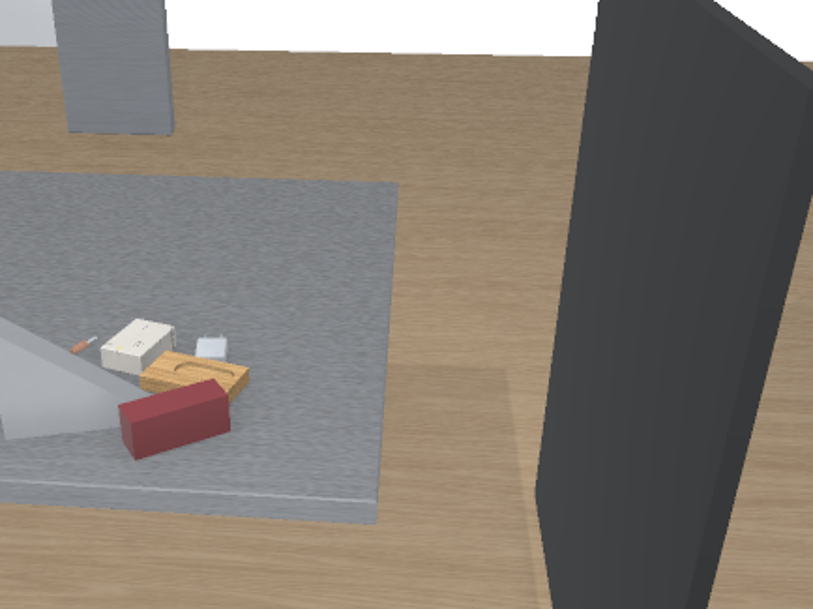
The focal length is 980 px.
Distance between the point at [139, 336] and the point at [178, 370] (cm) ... 8 centimeters
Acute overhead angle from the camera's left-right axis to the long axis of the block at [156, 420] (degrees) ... 34°
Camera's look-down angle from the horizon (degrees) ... 27°
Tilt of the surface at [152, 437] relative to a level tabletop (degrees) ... 90°
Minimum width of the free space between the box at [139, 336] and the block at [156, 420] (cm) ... 11 centimeters
